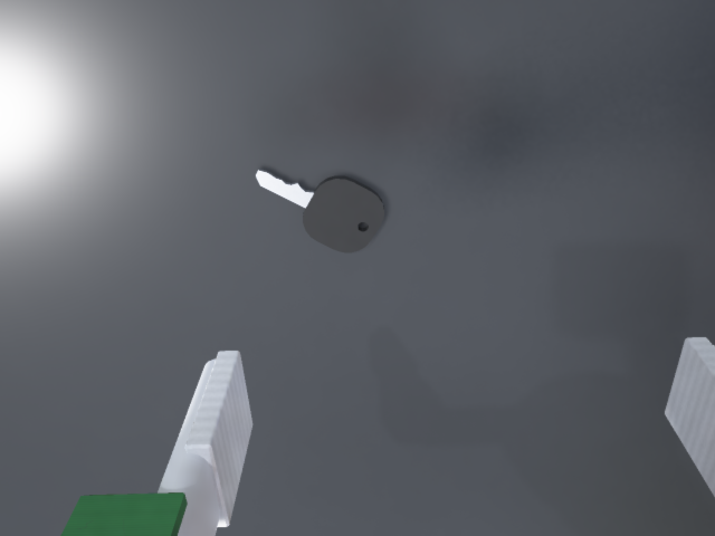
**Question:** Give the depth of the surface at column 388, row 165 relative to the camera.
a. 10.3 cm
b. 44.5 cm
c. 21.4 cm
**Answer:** c

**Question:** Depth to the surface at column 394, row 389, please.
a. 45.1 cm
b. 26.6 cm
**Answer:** b

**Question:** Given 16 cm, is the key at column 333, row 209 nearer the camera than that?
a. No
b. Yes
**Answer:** a

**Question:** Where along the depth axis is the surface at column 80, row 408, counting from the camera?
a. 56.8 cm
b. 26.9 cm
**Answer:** b

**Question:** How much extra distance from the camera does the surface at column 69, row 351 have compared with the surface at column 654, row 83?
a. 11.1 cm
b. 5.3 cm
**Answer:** b

